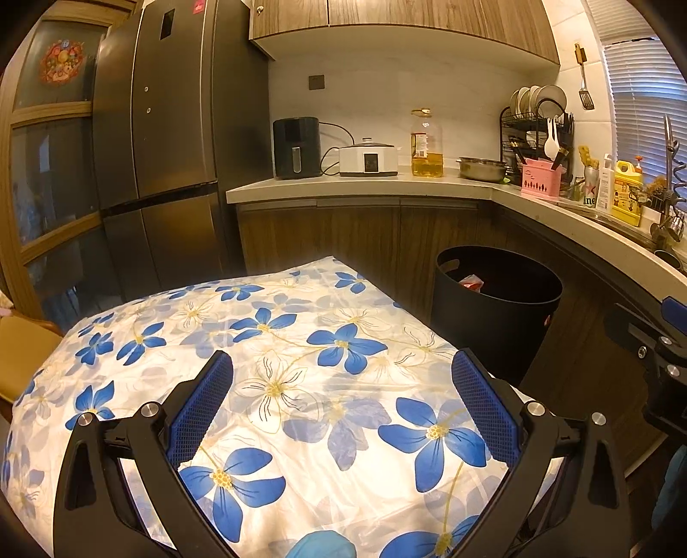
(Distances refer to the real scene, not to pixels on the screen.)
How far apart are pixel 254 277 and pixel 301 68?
125.8cm

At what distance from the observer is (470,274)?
1.576 ft

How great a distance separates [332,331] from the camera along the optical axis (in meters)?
0.364

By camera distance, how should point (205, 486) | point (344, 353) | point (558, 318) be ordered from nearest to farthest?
point (205, 486) → point (344, 353) → point (558, 318)

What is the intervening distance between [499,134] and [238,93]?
137.3cm

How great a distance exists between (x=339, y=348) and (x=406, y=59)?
4.928 ft

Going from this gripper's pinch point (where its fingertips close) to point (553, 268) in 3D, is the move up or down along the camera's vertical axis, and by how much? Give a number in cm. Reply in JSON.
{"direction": "up", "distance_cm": 6.5}

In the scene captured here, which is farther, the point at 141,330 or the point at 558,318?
the point at 558,318

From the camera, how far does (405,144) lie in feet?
4.094

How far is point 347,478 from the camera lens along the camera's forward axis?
7.04 inches

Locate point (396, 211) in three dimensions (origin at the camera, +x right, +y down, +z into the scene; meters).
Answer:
(0.189, -0.243, 0.889)

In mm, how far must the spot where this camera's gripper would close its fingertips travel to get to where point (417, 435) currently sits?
154

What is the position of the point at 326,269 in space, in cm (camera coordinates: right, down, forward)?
(-3.3, -2.7, 60.8)

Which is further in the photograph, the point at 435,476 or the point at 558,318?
the point at 558,318

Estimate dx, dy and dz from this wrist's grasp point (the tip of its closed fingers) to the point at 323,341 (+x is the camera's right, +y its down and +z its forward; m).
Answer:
(-0.024, 0.044, 0.213)

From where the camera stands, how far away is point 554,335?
482mm

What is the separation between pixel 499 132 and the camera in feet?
3.751

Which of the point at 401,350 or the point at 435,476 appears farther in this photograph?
the point at 401,350

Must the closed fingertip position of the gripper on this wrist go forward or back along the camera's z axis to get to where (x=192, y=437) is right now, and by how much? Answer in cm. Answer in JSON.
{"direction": "back", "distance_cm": 6.4}

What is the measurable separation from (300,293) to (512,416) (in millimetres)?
450

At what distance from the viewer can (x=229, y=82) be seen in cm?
75.5

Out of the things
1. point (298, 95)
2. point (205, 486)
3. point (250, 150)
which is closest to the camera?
point (205, 486)

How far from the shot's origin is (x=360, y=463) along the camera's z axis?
19.2cm

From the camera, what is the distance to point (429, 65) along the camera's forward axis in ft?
3.368

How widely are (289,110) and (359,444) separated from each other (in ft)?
4.930

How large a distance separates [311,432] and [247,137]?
3.856 ft

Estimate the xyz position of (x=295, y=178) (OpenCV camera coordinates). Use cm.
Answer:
(-21.0, -46.4, 113.0)
